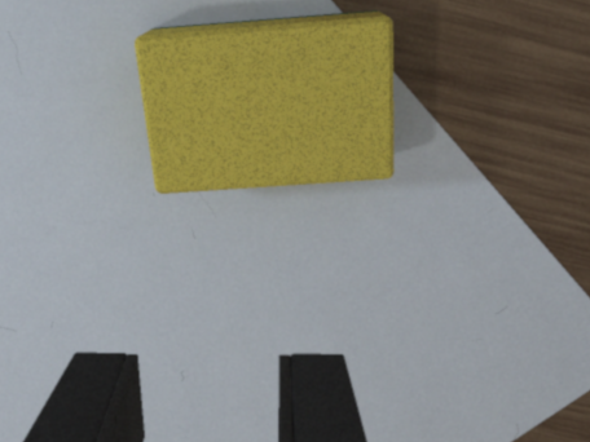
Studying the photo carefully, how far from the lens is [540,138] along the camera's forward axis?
344 millimetres

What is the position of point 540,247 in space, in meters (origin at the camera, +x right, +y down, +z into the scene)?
(0.126, 0.014, 0.364)

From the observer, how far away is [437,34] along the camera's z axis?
32.5 centimetres

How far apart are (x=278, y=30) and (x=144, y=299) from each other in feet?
0.54

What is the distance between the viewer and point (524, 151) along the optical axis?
0.35m

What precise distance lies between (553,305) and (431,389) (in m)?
0.08

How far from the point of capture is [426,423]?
1.320ft

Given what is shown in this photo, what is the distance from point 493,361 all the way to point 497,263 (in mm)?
60

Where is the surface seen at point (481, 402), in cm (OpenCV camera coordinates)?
(10.6, 10.3, 39.8)

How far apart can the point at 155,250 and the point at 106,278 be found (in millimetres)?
32

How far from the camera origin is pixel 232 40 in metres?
0.29

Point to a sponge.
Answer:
(269,101)

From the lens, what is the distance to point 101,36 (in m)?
0.32

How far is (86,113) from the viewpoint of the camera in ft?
1.10

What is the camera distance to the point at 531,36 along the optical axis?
32.7 centimetres
